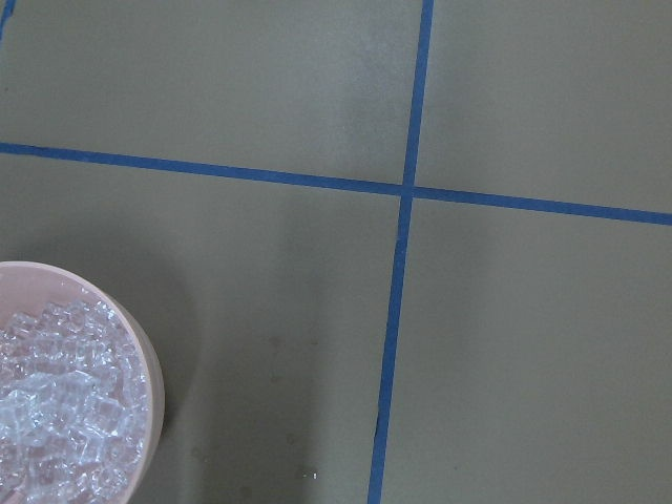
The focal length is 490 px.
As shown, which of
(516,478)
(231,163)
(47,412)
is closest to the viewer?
(47,412)

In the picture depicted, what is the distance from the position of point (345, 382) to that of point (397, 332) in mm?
59

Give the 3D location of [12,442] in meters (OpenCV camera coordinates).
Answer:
(-0.236, 0.140, 0.350)

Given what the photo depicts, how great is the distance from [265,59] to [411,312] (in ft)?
0.874

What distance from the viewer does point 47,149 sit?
44.3cm

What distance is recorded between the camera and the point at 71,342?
0.370 m

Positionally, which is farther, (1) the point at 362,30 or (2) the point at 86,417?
(1) the point at 362,30

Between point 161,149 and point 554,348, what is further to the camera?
point 161,149

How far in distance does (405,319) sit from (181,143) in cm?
25.4

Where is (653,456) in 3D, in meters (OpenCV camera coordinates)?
(0.249, 0.162, 0.379)

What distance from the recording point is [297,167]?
43.1cm

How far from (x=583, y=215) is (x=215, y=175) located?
321 millimetres

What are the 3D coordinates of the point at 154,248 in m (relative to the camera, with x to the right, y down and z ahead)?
(-0.159, -0.002, 0.422)

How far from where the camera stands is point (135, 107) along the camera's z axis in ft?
1.465

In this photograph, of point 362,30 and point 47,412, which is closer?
point 47,412

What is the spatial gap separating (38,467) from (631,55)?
0.595m

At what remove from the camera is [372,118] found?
436 mm

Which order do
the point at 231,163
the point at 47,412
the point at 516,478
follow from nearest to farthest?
the point at 47,412 → the point at 516,478 → the point at 231,163

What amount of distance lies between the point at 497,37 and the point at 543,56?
0.148 feet

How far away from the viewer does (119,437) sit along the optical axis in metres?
0.355

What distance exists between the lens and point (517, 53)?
1.452 ft

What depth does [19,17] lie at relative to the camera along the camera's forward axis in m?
0.469

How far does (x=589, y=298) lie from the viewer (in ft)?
1.319
